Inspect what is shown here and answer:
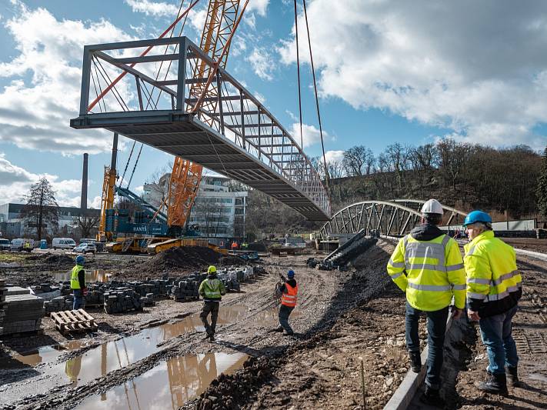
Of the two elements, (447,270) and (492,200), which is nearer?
(447,270)

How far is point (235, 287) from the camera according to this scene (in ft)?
54.1

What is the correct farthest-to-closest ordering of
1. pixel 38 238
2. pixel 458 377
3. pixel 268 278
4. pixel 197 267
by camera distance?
1. pixel 38 238
2. pixel 197 267
3. pixel 268 278
4. pixel 458 377

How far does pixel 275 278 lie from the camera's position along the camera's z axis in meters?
21.2

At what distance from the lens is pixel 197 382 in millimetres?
6254

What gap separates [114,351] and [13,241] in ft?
147

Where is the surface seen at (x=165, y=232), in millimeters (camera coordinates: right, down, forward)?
(-9879, 2539, 34440)

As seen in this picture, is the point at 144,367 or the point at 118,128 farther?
the point at 118,128

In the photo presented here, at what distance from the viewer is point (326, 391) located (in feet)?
16.4

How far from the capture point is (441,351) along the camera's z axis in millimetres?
3937

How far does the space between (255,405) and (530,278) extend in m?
8.58

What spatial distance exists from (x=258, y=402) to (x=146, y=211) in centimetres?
3444

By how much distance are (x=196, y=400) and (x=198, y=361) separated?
6.41 ft

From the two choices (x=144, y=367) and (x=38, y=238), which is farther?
(x=38, y=238)

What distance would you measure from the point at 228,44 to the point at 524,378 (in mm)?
29904

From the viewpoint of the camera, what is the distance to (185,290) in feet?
45.8

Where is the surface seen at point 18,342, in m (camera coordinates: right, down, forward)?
(-5.50, 2.97, 8.07)

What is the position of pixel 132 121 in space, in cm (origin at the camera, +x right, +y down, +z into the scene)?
(-467, -275, 1244)

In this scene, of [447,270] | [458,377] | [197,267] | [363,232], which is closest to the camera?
[447,270]

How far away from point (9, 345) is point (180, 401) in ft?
15.7

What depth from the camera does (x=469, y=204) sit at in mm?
64694

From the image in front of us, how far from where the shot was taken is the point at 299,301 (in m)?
13.5

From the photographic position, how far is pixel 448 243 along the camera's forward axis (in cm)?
396
